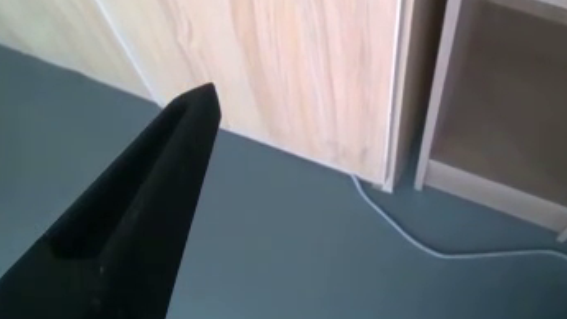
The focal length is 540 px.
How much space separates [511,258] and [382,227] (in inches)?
9.15

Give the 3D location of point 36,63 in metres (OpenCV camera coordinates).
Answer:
(-0.477, -0.192, 1.139)

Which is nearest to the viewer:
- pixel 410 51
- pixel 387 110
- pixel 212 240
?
pixel 410 51

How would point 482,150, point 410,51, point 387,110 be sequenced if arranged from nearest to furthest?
point 410,51 → point 387,110 → point 482,150

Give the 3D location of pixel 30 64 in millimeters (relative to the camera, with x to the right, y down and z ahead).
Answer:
(-489, -189, 1140)

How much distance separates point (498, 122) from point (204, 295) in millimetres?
572

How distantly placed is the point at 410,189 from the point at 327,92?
13.44 inches

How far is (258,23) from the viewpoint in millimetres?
651

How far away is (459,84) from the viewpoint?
914 mm

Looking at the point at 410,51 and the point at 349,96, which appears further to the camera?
the point at 349,96

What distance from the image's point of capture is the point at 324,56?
651 millimetres

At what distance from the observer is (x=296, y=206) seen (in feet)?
3.26

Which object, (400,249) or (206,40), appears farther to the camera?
(400,249)

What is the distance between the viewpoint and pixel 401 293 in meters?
0.90

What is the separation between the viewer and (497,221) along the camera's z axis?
93.1cm

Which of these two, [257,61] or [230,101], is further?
[230,101]

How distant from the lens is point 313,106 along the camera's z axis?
0.77 meters

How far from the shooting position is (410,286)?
905 mm

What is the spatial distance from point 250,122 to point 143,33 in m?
0.22

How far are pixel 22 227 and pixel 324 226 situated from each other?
0.50m

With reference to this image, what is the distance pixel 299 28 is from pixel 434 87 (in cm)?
19.1

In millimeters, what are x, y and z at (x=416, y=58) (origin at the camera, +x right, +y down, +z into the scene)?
(162, -124, 638)

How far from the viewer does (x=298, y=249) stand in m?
0.96
